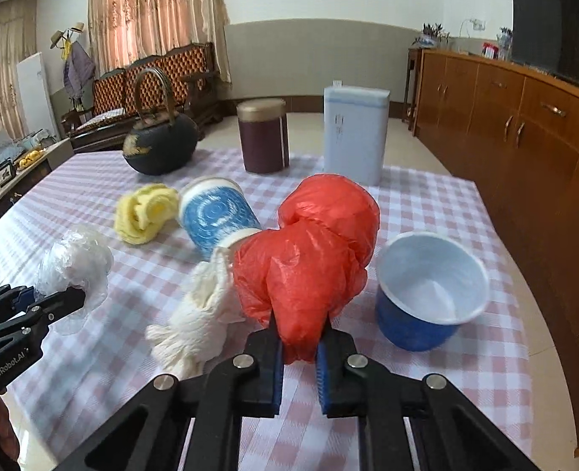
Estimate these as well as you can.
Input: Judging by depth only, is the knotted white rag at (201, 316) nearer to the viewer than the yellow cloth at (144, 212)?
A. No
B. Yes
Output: B. Yes
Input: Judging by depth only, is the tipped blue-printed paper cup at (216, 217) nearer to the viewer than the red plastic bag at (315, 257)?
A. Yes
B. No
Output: B. No
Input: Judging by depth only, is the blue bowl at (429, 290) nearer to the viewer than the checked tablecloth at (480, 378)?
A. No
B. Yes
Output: A. No
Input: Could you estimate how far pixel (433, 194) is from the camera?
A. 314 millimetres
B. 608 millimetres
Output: A. 314 millimetres
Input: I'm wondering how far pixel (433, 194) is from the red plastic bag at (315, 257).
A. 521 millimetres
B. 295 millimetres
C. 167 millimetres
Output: B. 295 millimetres
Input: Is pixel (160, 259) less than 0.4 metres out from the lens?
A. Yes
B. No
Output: A. Yes
